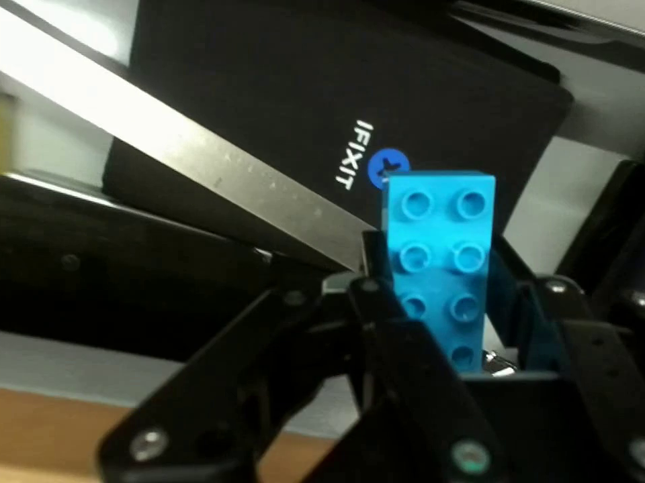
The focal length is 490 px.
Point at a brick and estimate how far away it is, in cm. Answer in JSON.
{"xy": [442, 221], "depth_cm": 15.3}
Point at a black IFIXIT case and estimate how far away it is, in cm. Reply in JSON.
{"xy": [291, 87], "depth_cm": 24.3}
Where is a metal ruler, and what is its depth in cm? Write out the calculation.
Location: (217, 168)
Endpoints: (143, 152), (169, 107)
Span in the image = √((169 - 143)² + (152 - 107)²) = 52 px
Real span ≈ 2.7 cm
Distance from the camera = focal length × real span / span in the image = 490 × 2.7 / 52 = 25.4 cm
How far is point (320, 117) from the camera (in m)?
0.247
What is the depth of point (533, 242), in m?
0.300
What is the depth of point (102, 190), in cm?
26.3
